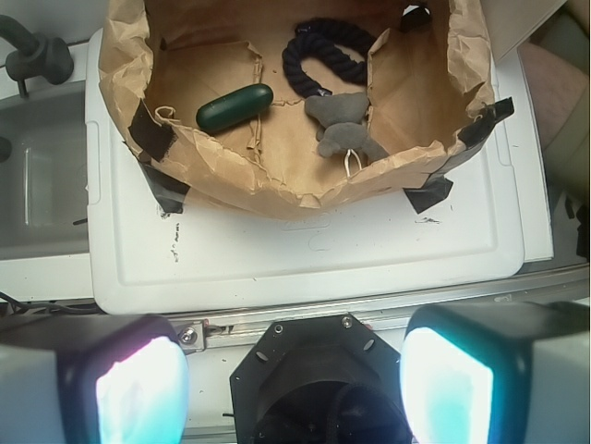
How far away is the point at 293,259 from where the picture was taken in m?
0.28

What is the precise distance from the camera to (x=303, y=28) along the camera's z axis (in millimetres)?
279

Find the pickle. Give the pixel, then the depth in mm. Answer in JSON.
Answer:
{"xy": [235, 108], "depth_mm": 264}

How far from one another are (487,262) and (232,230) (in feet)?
0.78

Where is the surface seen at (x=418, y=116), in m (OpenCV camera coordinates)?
(0.130, -0.104, 0.282)

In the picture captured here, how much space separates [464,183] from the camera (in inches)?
10.96

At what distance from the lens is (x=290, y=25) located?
0.28 m

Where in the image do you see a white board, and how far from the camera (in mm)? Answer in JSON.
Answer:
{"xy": [305, 251], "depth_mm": 277}

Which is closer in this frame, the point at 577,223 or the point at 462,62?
the point at 462,62

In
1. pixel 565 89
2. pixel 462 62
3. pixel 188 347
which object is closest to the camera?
pixel 462 62

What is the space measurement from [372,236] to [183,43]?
0.836 ft

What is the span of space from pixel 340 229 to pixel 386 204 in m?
0.05

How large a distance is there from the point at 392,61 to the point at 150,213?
0.27 metres

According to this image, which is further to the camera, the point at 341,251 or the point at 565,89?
the point at 565,89

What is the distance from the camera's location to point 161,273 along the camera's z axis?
10.98 inches

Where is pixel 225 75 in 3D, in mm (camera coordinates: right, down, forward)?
(-52, -143, 285)

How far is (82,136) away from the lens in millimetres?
297

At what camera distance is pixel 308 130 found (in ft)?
0.94

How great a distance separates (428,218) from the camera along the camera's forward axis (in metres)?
0.28
